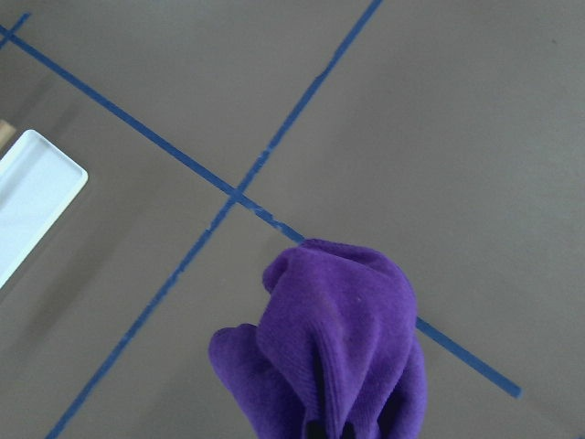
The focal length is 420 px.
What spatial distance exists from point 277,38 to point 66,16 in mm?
294

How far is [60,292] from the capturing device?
458mm

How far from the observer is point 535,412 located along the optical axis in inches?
14.20

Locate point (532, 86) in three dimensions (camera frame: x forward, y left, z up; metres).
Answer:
(0.434, -0.246, 0.136)

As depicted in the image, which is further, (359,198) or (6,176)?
(6,176)

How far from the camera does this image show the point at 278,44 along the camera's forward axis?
1.623 ft

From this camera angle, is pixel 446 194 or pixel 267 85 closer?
pixel 446 194

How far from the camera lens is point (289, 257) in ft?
0.69

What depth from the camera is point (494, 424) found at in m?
0.36

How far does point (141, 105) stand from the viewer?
50.4 centimetres

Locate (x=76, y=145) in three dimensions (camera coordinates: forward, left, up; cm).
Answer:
(50.3, 25.9, 8.6)

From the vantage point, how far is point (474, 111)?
43.7cm

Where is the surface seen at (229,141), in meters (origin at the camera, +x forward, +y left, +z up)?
(0.473, 0.071, 0.086)

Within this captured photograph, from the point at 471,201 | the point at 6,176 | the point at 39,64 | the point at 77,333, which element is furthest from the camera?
the point at 39,64

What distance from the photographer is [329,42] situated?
1.590ft

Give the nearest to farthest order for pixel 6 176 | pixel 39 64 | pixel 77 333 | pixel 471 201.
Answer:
pixel 471 201
pixel 77 333
pixel 6 176
pixel 39 64

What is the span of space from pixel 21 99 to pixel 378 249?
0.48 metres

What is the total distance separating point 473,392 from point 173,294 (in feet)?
0.99

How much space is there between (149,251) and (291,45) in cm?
28.4

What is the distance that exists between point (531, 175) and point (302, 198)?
0.23m

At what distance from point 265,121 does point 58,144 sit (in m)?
0.25

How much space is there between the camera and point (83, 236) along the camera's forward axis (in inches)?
18.55

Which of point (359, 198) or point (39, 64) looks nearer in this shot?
point (359, 198)
